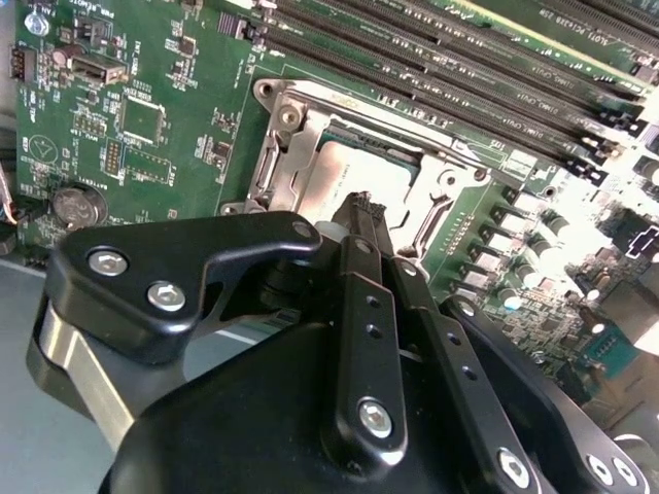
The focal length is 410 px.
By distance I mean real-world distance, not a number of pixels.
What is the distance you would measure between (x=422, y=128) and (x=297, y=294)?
0.09m

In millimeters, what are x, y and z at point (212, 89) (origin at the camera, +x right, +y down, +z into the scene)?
(-46, -61, 160)

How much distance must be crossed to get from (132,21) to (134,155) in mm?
53

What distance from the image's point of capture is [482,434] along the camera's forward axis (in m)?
0.07

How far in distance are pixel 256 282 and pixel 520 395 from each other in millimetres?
71

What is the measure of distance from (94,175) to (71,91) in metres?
0.04

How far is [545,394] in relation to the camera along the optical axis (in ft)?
0.30

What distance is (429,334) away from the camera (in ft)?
0.30

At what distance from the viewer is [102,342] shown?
7.0cm

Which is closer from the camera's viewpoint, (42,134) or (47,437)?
(47,437)

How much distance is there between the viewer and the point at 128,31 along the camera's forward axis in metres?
0.15

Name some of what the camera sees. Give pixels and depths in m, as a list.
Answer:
- cpu cover [283,154]: 0.165 m

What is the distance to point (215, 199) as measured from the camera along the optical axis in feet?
0.60

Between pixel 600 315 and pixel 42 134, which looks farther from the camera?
pixel 600 315

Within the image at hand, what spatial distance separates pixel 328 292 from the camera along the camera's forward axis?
105 mm

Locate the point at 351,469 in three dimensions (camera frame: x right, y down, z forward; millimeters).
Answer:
(4, 34, 62)

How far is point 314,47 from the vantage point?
0.482ft

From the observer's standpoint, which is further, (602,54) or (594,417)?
(594,417)
